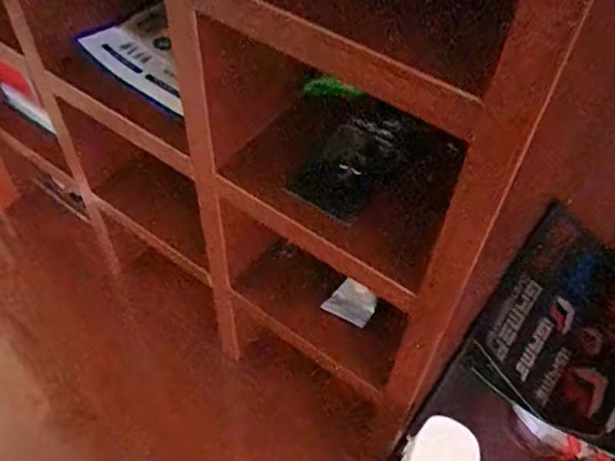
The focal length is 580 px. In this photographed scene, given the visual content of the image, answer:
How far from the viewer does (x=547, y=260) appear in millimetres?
542

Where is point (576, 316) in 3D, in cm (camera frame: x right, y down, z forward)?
(24.0, 7.7, 51.9)

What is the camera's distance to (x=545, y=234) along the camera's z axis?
0.555 meters

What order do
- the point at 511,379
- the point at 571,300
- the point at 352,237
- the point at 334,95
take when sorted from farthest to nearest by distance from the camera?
the point at 571,300 → the point at 511,379 → the point at 352,237 → the point at 334,95

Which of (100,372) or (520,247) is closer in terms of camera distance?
(520,247)

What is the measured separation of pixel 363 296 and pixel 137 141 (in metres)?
0.193

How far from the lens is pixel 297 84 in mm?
330

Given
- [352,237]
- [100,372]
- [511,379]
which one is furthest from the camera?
[100,372]

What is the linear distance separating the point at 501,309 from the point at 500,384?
2.60 inches

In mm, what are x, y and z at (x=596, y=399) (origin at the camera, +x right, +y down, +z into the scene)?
(238, 139, 478)

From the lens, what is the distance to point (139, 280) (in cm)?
56.6

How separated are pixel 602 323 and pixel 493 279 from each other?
10.7 cm

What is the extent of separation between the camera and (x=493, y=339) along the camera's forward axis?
0.487 metres

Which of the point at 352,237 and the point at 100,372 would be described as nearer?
the point at 352,237

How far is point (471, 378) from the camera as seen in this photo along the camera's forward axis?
0.472 metres

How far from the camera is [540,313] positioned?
1.686ft

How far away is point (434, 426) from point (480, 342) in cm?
15.6

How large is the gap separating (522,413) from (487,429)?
35 mm

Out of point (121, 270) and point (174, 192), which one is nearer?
point (174, 192)

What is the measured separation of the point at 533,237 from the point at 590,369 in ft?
0.422

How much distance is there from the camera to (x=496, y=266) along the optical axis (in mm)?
521

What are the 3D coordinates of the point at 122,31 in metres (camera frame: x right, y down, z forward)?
(-0.123, -0.132, 0.386)

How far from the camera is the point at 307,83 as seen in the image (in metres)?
0.333
